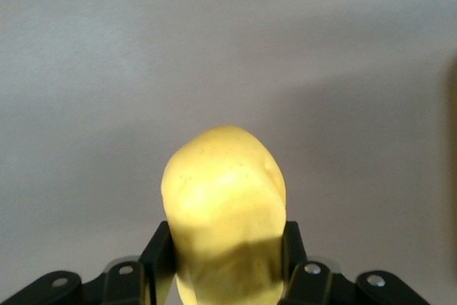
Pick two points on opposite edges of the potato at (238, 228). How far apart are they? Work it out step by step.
Actual span ≈ 4.6 cm
Edge pixels: (173, 241), (285, 220)
Span in pixels = √((285 − 173)² + (241 − 220)²) = 114 px
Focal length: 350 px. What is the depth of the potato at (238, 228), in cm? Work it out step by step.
Distance from the camera = focal length × actual span ÷ span in pixels = 350 × 4.6 ÷ 114 = 14.1 cm
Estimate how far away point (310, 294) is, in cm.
10.1
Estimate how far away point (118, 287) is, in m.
0.107
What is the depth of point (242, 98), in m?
0.305
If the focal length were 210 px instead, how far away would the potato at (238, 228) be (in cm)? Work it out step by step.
Distance from the camera = focal length × actual span ÷ span in pixels = 210 × 4.6 ÷ 114 = 8.5 cm
